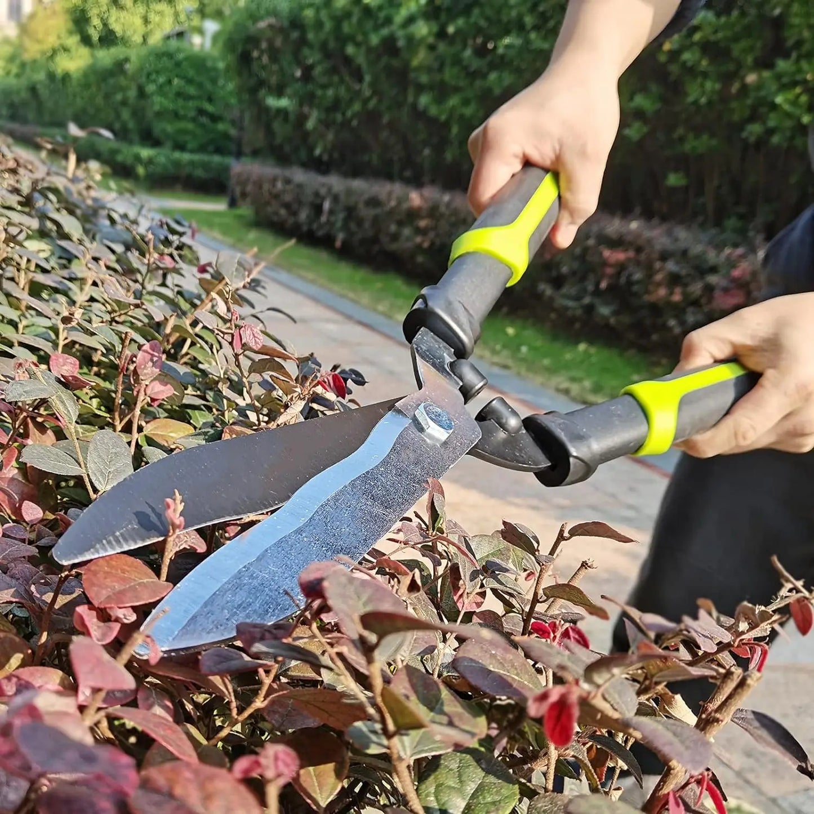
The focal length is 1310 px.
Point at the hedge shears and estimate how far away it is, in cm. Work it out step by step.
Location: (385, 449)
Edge pixels: (62, 561), (737, 366)
Span in the image = sqrt((737 - 62)^2 + (561 - 366)^2) = 703 px
Actual span: about 45.3 cm
Depth = focal length * actual span / span in the image = 1310 * 45.3 / 703 = 84.4 cm
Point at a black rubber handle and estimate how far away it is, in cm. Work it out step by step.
Location: (636, 422)
Edge pixels: (535, 474), (758, 376)
Span in the image = sqrt((758 - 535)^2 + (474 - 376)^2) = 244 px
Actual span: about 17.5 cm
Depth = focal length * actual span / span in the image = 1310 * 17.5 / 244 = 94.0 cm
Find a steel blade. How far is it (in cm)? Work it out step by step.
Location: (216, 482)
Edge pixels: (52, 552), (394, 401)
Span in the image = sqrt((394 - 52)^2 + (552 - 401)^2) = 374 px
Actual span: about 22.6 cm
Depth = focal length * actual span / span in the image = 1310 * 22.6 / 374 = 79.2 cm
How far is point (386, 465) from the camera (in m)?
0.829
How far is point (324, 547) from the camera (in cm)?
75.6
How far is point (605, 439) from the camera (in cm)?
91.7
